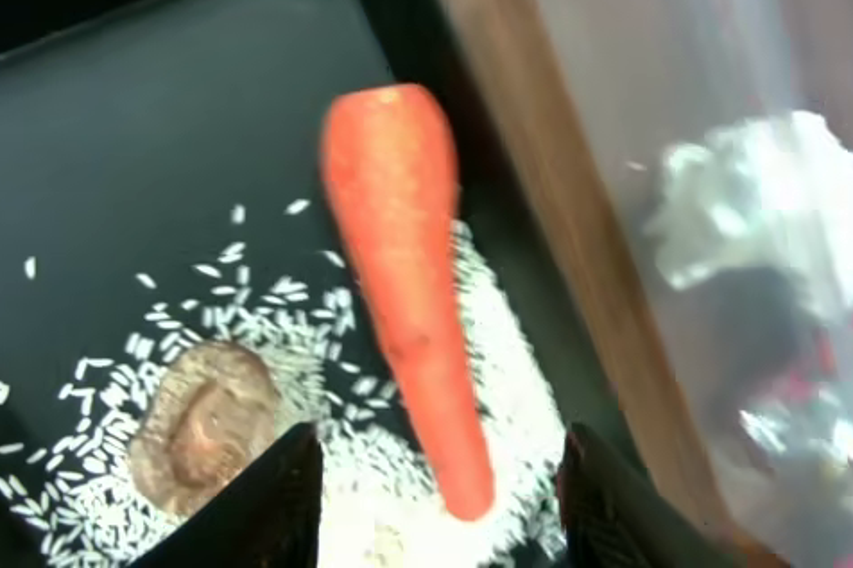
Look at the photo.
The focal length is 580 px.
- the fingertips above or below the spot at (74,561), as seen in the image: above
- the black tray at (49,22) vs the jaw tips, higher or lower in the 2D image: higher
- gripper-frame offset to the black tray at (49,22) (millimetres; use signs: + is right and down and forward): (-109, -58, 99)
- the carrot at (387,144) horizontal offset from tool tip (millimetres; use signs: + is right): -16
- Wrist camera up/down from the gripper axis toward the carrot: up
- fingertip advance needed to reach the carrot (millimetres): 86
